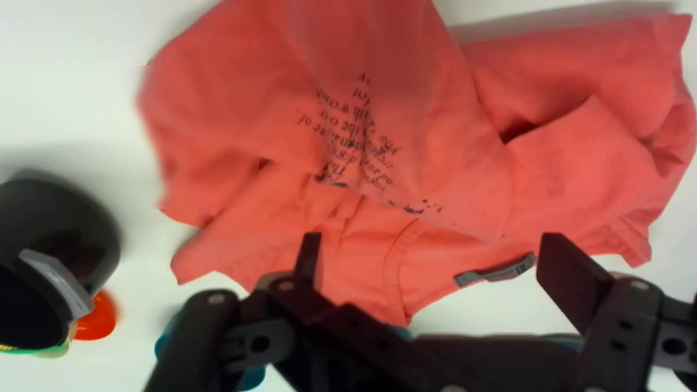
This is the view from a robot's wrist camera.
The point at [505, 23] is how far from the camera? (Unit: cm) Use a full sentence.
The point at [505, 23] appears at a camera distance of 23.3 cm.
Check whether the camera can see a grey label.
Yes.
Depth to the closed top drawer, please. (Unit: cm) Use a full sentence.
I don't see the closed top drawer anywhere in the frame.
